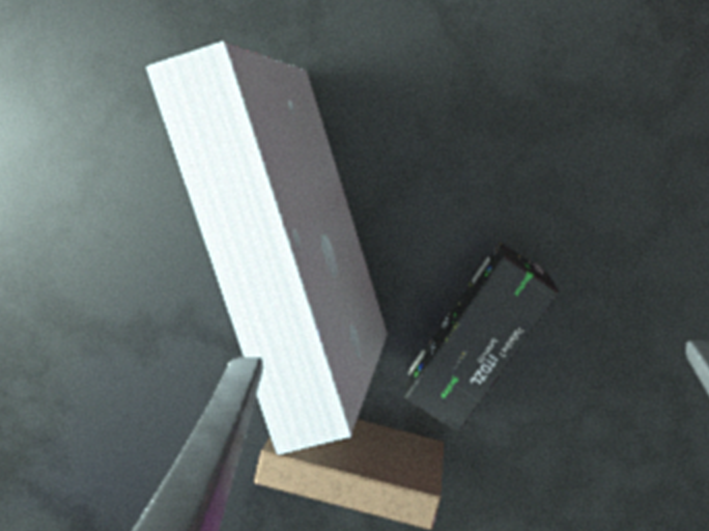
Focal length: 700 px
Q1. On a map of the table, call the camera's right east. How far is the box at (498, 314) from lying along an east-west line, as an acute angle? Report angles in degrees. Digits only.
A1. 58

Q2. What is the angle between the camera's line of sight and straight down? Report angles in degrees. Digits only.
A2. 15

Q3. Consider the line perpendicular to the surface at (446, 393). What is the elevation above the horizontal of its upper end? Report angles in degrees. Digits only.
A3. 90

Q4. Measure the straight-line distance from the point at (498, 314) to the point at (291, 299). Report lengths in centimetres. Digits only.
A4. 9.6

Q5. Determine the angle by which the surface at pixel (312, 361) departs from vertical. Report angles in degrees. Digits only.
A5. 90

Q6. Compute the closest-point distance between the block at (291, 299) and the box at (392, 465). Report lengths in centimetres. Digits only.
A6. 3.0

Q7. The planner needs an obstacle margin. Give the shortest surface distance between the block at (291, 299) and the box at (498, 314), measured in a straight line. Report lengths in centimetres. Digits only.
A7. 1.7

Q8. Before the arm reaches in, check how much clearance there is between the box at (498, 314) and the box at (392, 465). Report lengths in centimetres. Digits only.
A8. 2.1

